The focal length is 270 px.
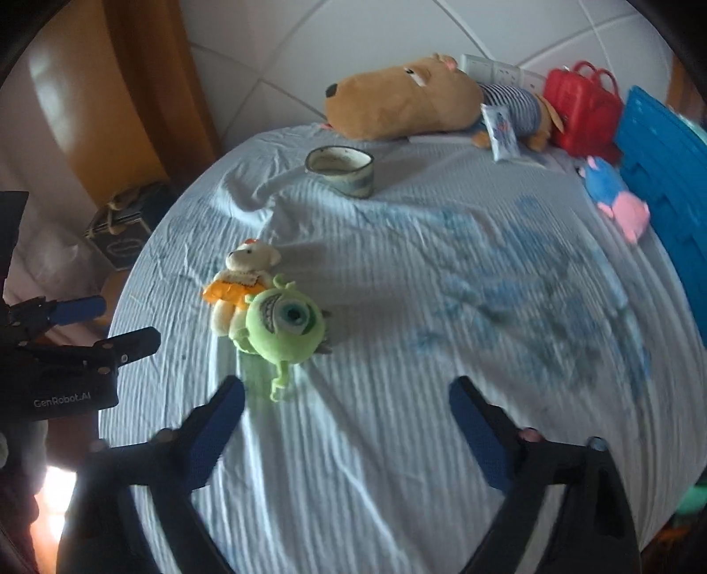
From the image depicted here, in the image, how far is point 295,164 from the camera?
423 mm

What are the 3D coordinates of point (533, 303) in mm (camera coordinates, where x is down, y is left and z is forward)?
(2, -209, 257)

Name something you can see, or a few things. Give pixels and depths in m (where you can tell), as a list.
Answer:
- red bag (581, 111)
- blue-and-pink plush (617, 199)
- monster (283, 329): 0.209 m
- tissue pack (499, 133): 0.374 m
- bear (241, 278): 0.261 m

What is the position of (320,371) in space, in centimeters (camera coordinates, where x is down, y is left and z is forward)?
(6.2, 2.5, 23.9)

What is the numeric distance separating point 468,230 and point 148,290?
17.27 inches

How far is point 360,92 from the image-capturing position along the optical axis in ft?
1.15

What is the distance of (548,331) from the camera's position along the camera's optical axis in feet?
0.78

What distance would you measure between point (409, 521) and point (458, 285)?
0.23 metres

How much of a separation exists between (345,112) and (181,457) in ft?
1.60

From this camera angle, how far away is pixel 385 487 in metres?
0.18

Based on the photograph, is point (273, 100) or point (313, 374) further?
point (273, 100)

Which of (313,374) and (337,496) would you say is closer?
(337,496)

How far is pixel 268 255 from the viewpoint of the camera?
10.77 inches

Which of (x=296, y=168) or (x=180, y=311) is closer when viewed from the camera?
(x=180, y=311)

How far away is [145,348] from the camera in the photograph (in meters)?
0.14

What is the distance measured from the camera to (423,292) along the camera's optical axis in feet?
0.90

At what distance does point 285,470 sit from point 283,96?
0.72m

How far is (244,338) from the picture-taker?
23.3 cm
